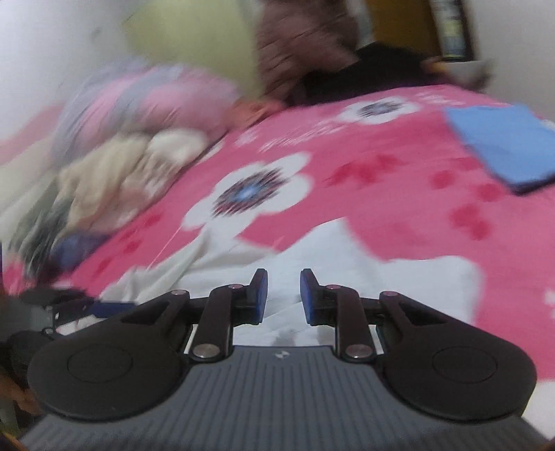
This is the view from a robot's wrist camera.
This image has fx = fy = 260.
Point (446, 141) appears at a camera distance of 382mm.
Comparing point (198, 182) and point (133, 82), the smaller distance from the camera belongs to point (198, 182).
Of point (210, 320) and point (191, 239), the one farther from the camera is point (191, 239).
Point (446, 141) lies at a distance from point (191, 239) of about 468mm.
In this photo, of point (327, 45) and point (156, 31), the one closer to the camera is point (327, 45).
